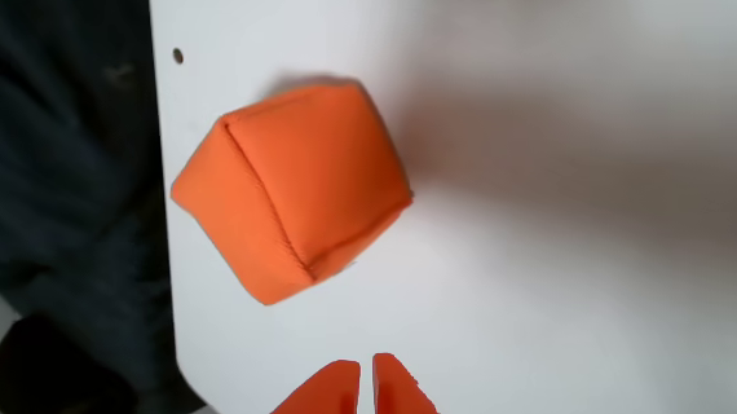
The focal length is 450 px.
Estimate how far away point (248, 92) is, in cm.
20.8
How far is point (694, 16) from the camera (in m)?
0.111
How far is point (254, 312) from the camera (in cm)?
28.2
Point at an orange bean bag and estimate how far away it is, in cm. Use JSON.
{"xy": [292, 184], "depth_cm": 13.6}
